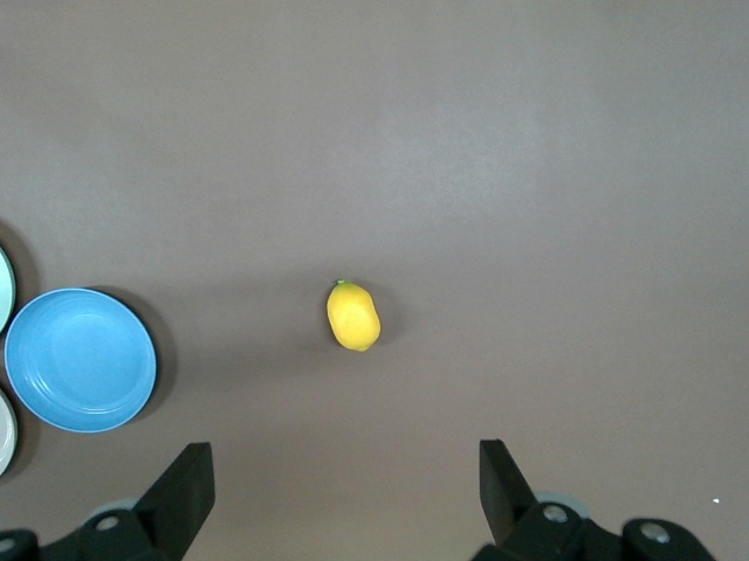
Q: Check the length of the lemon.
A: 9.1 cm
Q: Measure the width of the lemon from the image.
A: 5.7 cm
